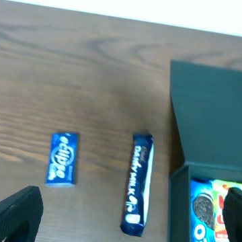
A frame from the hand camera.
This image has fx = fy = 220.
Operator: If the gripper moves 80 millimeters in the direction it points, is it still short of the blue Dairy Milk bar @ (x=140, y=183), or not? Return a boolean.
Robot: true
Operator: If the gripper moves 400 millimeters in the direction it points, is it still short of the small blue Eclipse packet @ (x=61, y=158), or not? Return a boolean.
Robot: false
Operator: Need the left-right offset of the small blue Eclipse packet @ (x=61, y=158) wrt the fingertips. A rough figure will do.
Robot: 10 centimeters to the left
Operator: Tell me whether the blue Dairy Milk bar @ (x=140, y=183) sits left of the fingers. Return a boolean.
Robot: false
